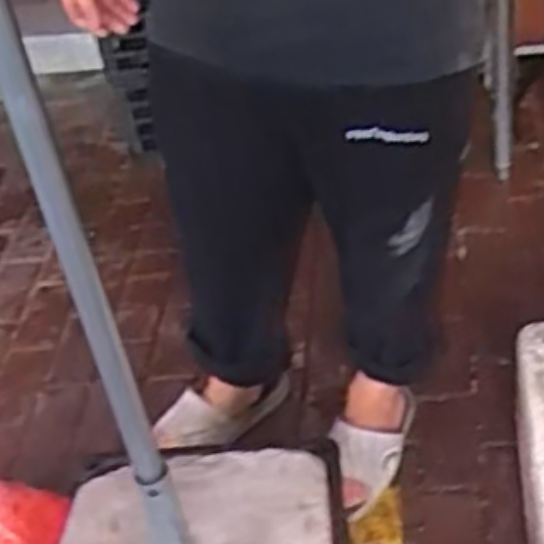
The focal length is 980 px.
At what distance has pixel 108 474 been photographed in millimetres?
1345

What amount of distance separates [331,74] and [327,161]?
0.13 metres

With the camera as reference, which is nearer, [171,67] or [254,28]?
[254,28]

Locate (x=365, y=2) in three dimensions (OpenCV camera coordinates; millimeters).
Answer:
(97, -279, 1015)

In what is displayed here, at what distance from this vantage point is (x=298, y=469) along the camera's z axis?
1259 millimetres

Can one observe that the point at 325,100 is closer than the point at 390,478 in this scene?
Yes

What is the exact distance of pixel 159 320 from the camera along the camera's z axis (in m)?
2.04

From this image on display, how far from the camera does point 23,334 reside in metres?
2.15

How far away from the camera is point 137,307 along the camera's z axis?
6.771 feet

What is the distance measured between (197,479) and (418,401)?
52.6 centimetres

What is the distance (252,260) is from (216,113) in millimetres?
287

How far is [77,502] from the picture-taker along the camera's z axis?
132.6 centimetres

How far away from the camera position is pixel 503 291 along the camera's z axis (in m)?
1.94

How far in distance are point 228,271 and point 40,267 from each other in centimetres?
90.7

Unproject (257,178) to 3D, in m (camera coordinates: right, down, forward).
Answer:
(-0.017, -0.120, 1.284)

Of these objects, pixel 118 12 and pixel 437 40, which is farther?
pixel 118 12

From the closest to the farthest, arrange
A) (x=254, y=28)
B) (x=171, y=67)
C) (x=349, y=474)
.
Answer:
(x=254, y=28) → (x=171, y=67) → (x=349, y=474)

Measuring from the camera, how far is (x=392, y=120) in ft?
3.57

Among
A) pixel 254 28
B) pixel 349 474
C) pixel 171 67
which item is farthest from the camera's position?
pixel 349 474

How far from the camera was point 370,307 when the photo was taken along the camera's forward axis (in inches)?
51.48

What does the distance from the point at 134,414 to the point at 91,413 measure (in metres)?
0.89

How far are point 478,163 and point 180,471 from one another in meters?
1.12

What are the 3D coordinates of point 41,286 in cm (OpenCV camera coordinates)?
(-49.1, 3.2, 220.5)
